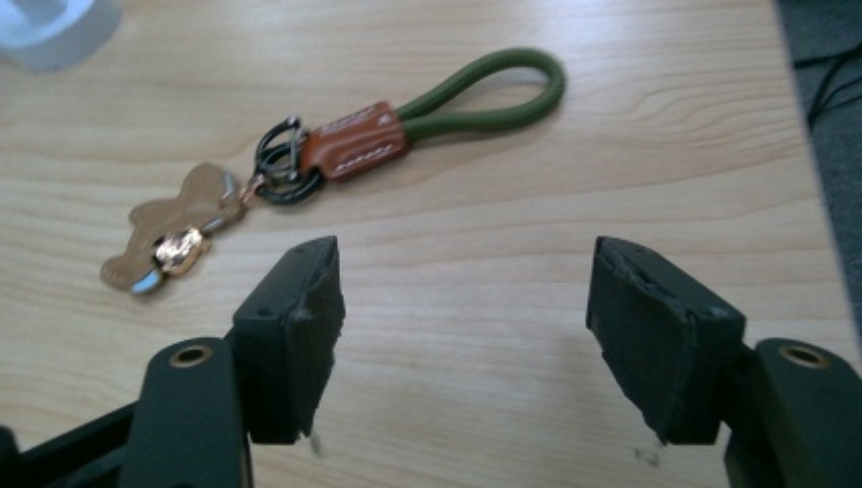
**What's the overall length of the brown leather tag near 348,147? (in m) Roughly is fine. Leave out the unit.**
0.04

